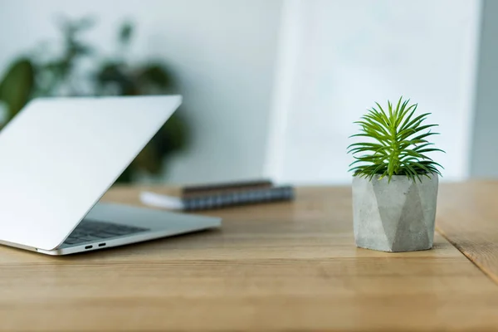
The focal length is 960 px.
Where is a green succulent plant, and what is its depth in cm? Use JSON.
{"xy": [394, 144], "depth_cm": 93.9}
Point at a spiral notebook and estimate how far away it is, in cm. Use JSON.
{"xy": [220, 198], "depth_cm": 134.1}
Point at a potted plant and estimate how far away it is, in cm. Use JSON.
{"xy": [394, 180], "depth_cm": 93.6}
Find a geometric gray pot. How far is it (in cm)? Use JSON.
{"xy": [394, 212], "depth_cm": 94.0}
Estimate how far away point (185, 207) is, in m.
1.326
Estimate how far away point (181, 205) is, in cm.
132.6
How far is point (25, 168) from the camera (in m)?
1.061
